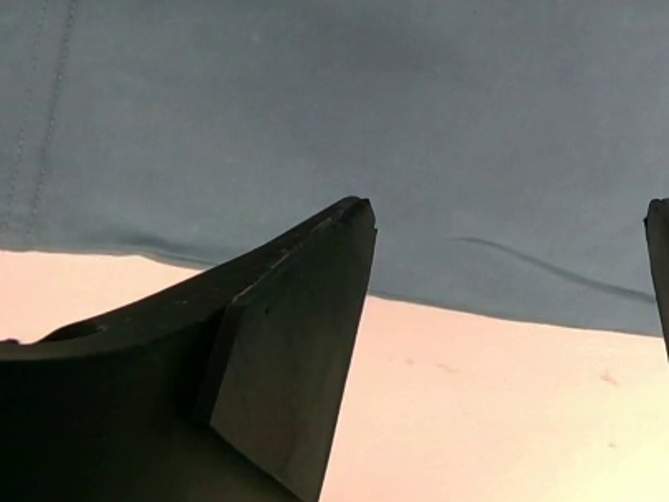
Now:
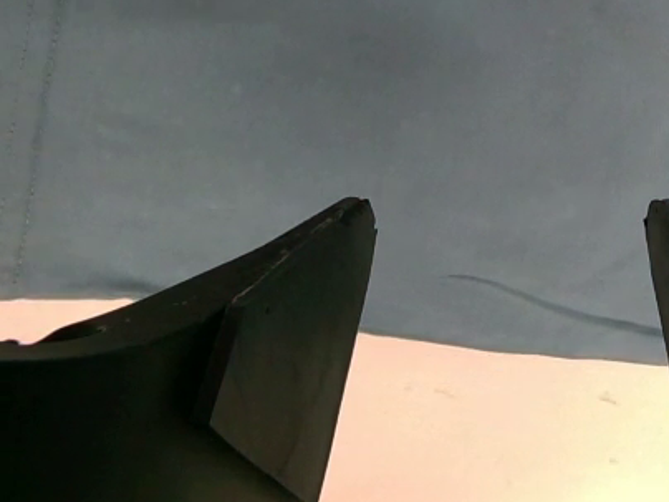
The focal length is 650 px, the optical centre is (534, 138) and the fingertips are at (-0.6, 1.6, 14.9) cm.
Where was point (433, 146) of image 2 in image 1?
[444, 100]
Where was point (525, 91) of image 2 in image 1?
[537, 47]
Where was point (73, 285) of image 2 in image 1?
[87, 238]
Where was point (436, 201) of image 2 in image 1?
[447, 158]
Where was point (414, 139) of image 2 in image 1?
[426, 93]
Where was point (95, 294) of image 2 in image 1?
[106, 248]
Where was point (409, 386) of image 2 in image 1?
[414, 360]
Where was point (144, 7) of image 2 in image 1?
out of view
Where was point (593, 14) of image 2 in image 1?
out of view
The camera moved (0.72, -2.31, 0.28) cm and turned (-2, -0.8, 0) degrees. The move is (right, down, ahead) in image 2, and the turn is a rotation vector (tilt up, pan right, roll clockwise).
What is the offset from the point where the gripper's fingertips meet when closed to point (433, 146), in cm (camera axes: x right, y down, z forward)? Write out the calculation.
Match in image 1: (444, 100)
Lens distortion: small
Without the rotation = (444, 100) rotated by (2, 0.8, 0) degrees = (453, 77)
Shift in y = 77 − 146 = -69 px
Pixels from centre = 77 − 138 = -61 px
Depth = (focal length × move down − pixels from centre × move ahead) ÷ shift = (650 × (-2.31) − (-61) × 0.28) ÷ (-69) = (-1501.5 − (-17.08)) ÷ (-69) = -1484.42 ÷ (-69) = 21.5 cm
Right of the camera = (x − centre x) × depth ÷ focal length = (433 − 534) × 21.5 ÷ 650 = -3.3 cm
Down from the camera = (y − centre y) × depth ÷ focal length = (146 − 138) × 21.5 ÷ 650 = 0.3 cm
Offset = (right, down, depth) − fingertips = (-3.3, 0.3, 21.5) − (-0.6, 1.6, 14.9) = (-2.7, -1.3, 6.6) cm
Between the fingers? no
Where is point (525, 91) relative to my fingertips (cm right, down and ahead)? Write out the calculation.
Match in image 1: (537, 47)
Lens distortion: small
Without the rotation = (537, 47) rotated by (2, 0.8, 0) degrees = (546, 24)
Shift in y = 24 − 91 = -67 px
Pixels from centre = 24 − 138 = -114 px
Depth = (focal length × move down − pixels from centre × move ahead) ÷ shift = (650 × (-2.31) − (-114) × 0.28) ÷ (-67) = (-1501.5 − (-31.92)) ÷ (-67) = -1469.58 ÷ (-67) = 21.9 cm
Right of the camera = (x − centre x) × depth ÷ focal length = (525 − 534) × 21.9 ÷ 650 = -0.3 cm
Down from the camera = (y − centre y) × depth ÷ focal length = (91 − 138) × 21.9 ÷ 650 = -1.6 cm
Offset = (right, down, depth) − fingertips = (-0.3, -1.6, 21.9) − (-0.6, 1.6, 14.9) = (0.3, -3.2, 7.0) cm
Between the fingers? no
